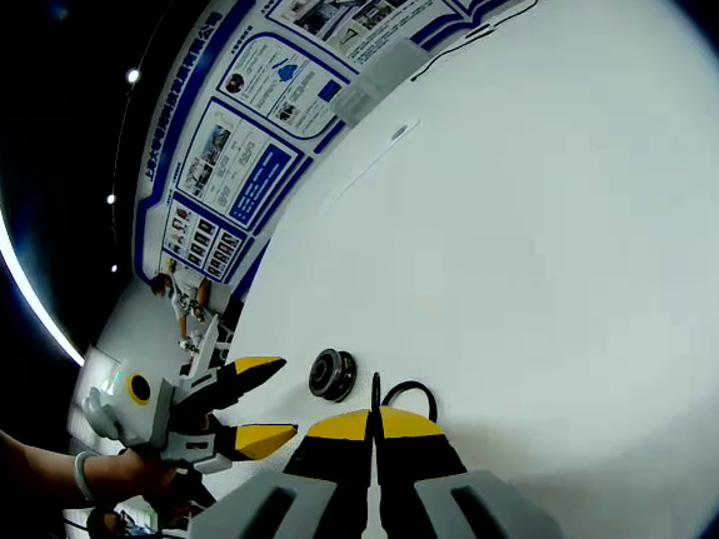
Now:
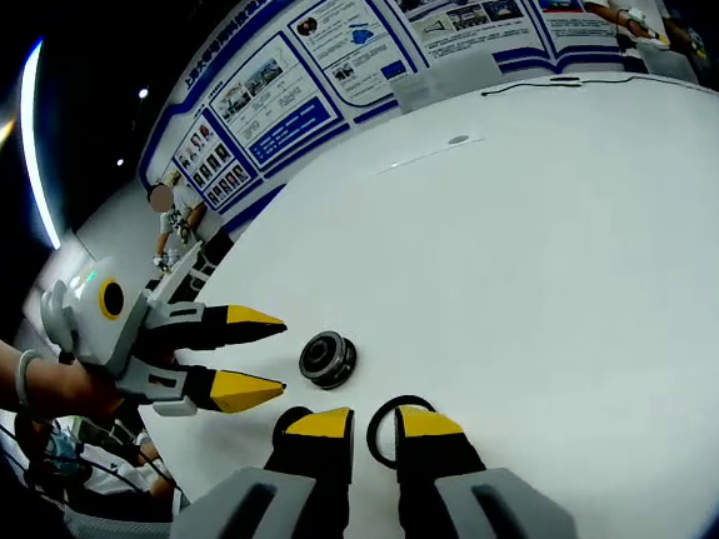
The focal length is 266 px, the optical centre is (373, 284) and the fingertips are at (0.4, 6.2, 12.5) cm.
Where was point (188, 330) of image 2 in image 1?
[209, 393]
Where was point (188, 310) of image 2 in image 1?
[205, 377]
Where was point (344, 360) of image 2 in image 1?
[343, 369]
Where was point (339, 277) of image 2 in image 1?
[329, 300]
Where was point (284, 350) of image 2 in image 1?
[295, 381]
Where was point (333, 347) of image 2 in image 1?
[330, 362]
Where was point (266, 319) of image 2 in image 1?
[267, 359]
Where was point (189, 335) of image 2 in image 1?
[211, 397]
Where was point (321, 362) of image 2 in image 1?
[324, 378]
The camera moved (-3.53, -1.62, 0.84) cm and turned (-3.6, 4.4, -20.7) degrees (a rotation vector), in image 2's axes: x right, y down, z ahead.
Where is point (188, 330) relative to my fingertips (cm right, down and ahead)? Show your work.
Match in image 1: (209, 393)
Lens distortion: too large to triangulate
Depth ≈ 16.9 cm
Right of the camera ≈ -14.5 cm
Down from the camera ≈ 3.6 cm
From the fingertips = (right, down, depth) − fingertips = (-14.5, 3.6, 16.9) − (0.4, 6.2, 12.5) = (-14.9, -2.6, 4.4) cm
Would closing now pinch that exact spot? no
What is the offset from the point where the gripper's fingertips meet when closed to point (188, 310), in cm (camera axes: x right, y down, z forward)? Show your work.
Match in image 1: (205, 377)
Lens distortion: too large to triangulate
Depth ≈ 17.9 cm
Right of the camera ≈ -15.2 cm
Down from the camera ≈ 2.1 cm
From the fingertips = (right, down, depth) − fingertips = (-15.2, 2.1, 17.9) − (0.4, 6.2, 12.5) = (-15.6, -4.1, 5.4) cm
Would closing now pinch that exact spot? no
